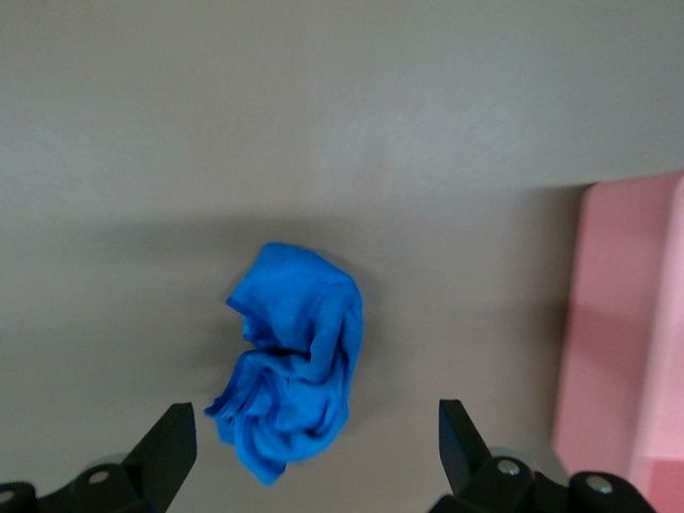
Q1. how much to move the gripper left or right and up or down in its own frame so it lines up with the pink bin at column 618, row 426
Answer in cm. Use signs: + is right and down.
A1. [17.8, 5.2]

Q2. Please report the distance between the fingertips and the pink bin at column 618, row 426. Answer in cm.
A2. 20.1

